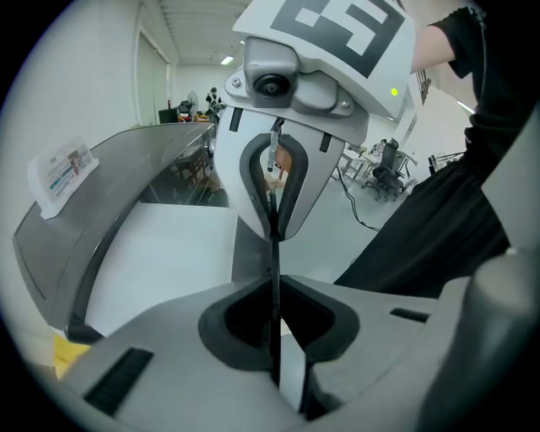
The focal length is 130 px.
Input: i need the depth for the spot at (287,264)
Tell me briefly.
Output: The camera sees the spot at (287,264) at a depth of 44.5 inches.
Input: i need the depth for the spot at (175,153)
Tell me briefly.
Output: The camera sees the spot at (175,153) at a depth of 7.5 inches.
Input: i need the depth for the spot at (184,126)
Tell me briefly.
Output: The camera sees the spot at (184,126) at a depth of 12.8 inches.
